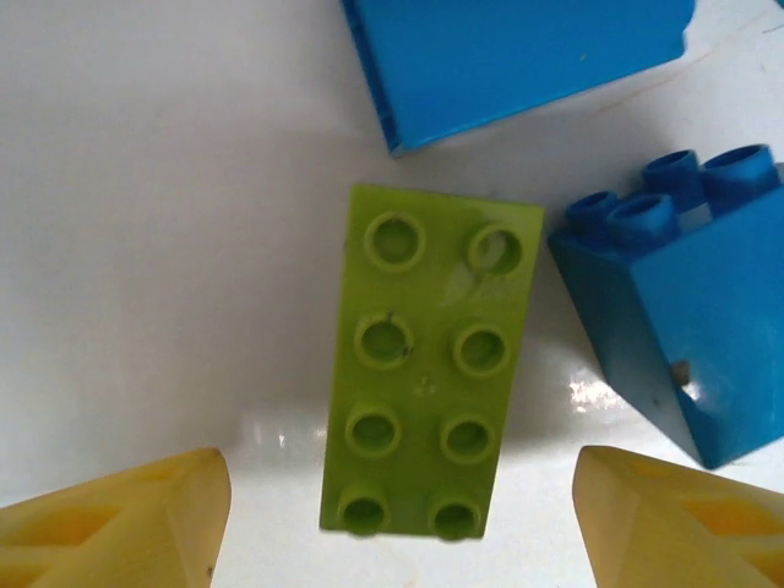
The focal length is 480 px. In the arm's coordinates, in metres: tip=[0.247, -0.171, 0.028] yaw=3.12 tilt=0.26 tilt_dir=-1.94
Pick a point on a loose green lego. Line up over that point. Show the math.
Loose green lego: pixel (429, 369)
Going straight down, the gripper lands at: (400, 472)
Error right in the picture ≈ 0.004 m
Error up in the picture ≈ 0.024 m
Picture right, in the arm's axes = (cos(yaw), sin(yaw)) = (cos(3.12), sin(3.12)) = (-1.000, 0.022)
Picture up, in the arm's axes = (-sin(yaw), cos(yaw)) = (-0.022, -1.000)
Move = error right * picture right + error up * picture up = 0.004 * (-1.000, 0.022) + 0.024 * (-0.022, -1.000) = (-0.005, -0.024) m
Target = tip + move = (0.247, -0.171) + (-0.005, -0.024) = (0.242, -0.195) m
Distance to move = sqrt((-0.005)^2 + (-0.024)^2) = 0.025 m
Lined up before the move (within 0.02 m)? 0.025 >= 0.02, so no
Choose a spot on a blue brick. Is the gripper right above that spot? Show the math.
Blue brick: pixel (680, 332)
Going straight down, the gripper lands at: (400, 472)
Error right in the picture ≈ 0.041 m
Error up in the picture ≈ 0.032 m
Picture right, in the arm's axes = (cos(yaw), sin(yaw)) = (cos(3.12), sin(3.12)) = (-1.000, 0.022)
Picture up, in the arm's axes = (-sin(yaw), cos(yaw)) = (-0.022, -1.000)
Move = error right * picture right + error up * picture up = 0.041 * (-1.000, 0.022) + 0.032 * (-0.022, -1.000) = (-0.042, -0.031) m
Target = tip + move = (0.247, -0.171) + (-0.042, -0.031) = (0.205, -0.202) m
Distance to move = sqrt((-0.042)^2 + (-0.031)^2) = 0.052 m
Lined up (within 0.02 m)? 0.052 >= 0.02, so no
